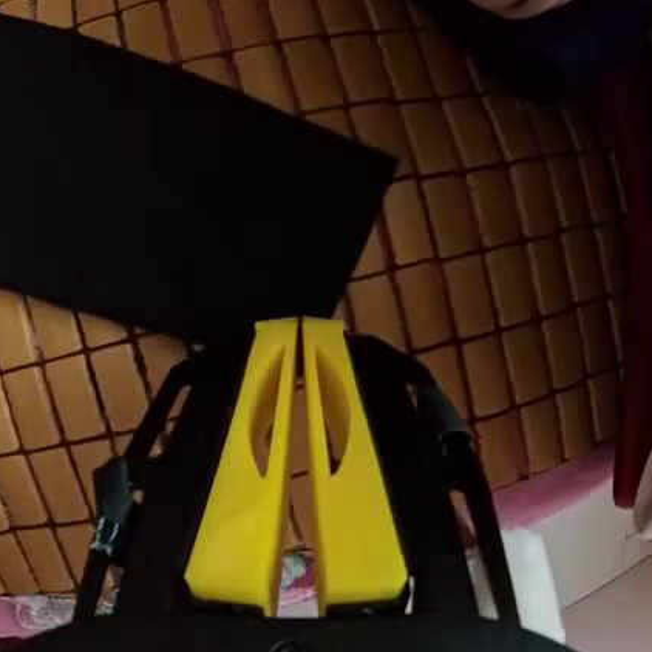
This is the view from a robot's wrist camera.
The distance between the lens and the spot at (101, 445) is eight inches.
The spot at (108, 161) sits seven inches from the camera.
The direct distance between the spot at (108, 161) and the spot at (22, 462) works out to six inches.
Along the camera's viewing axis, the spot at (22, 462) is seven inches out.
Between the spot at (489, 139) and the spot at (283, 192), the distance is five inches.
